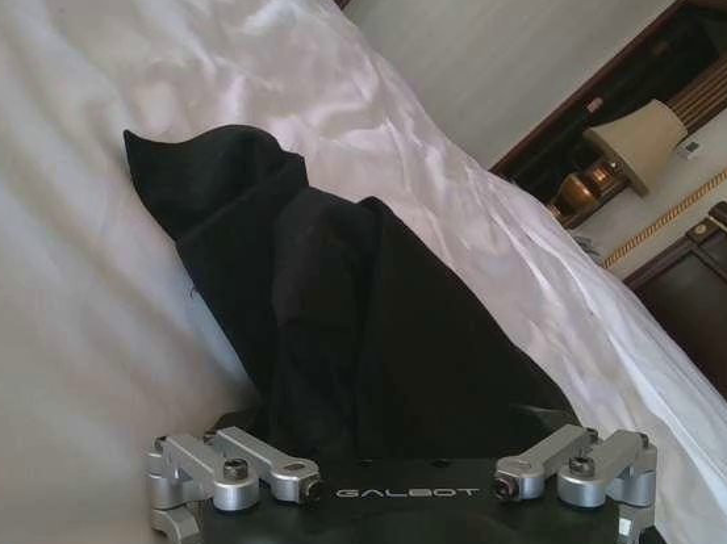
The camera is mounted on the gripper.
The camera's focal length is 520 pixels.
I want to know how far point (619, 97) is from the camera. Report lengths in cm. 348.1 centimeters
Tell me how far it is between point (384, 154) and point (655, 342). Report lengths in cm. 81.0 centimeters
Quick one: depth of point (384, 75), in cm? 123.1 centimeters
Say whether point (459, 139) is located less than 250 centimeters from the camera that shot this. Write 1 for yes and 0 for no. 0
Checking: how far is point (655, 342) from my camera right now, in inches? 41.7 inches
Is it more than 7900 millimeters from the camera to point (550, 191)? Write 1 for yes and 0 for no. 0
